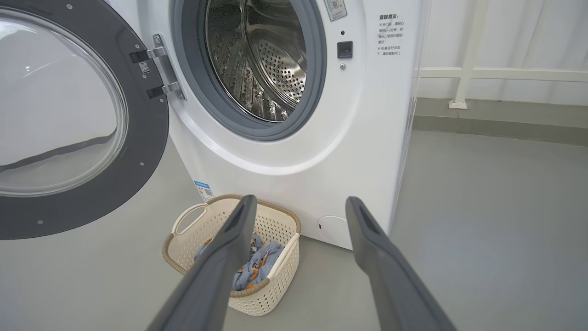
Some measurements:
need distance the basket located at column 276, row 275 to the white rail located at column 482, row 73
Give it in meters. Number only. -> 1.075
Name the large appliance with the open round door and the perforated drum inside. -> A washing machine
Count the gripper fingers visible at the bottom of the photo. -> There are two gripper fingers.
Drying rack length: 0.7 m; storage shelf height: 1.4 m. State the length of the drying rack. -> The drying rack is 0.7 m long.
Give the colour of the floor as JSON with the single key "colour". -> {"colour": "grey"}
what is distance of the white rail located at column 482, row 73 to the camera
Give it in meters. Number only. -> 0.878
